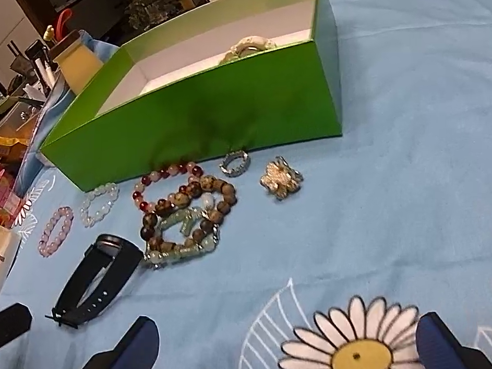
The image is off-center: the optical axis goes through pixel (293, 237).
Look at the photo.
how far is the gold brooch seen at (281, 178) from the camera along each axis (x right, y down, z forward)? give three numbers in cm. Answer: (-0.5, -2.9, 18.9)
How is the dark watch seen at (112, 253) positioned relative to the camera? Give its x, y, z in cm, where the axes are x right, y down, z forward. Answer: (-12.3, 1.8, 19.9)
